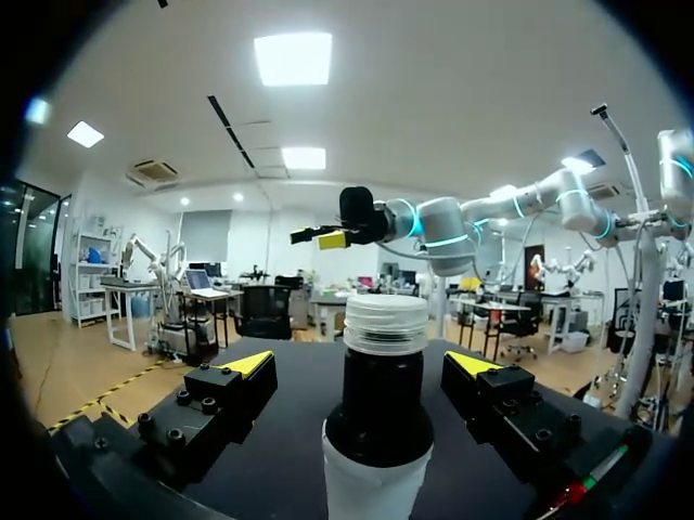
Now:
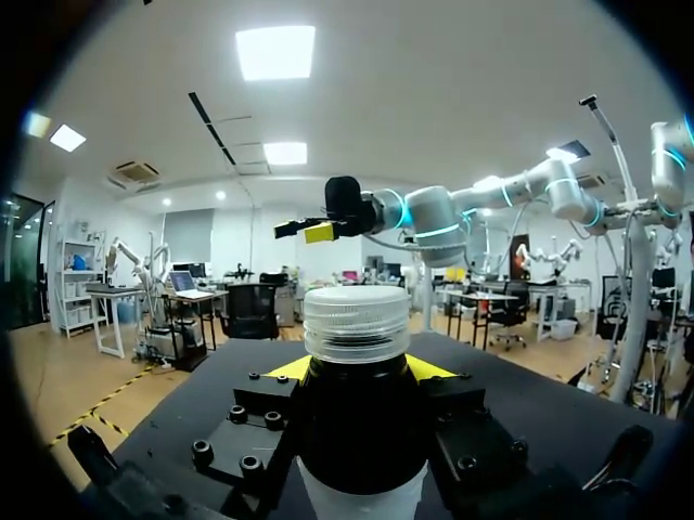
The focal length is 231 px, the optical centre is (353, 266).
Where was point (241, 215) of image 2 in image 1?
[258, 217]
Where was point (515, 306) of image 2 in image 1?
[528, 316]
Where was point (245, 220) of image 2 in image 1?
[263, 222]
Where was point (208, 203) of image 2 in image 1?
[226, 204]
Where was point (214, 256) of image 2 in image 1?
[230, 256]
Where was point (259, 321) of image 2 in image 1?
[273, 322]
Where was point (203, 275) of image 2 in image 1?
[218, 275]
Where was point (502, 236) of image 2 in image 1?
[518, 246]
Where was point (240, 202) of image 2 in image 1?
[258, 204]
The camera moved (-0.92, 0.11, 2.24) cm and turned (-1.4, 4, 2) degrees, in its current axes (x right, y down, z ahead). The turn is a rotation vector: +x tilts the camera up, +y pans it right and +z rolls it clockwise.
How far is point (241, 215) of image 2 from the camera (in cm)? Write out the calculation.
Same point in image 1: (258, 217)
Lens distortion: too large to triangulate
Estimated depth ≈ 342.3 cm
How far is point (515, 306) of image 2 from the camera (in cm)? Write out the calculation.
Same point in image 1: (528, 316)
Lens distortion: too large to triangulate
Estimated depth ≈ 258.7 cm
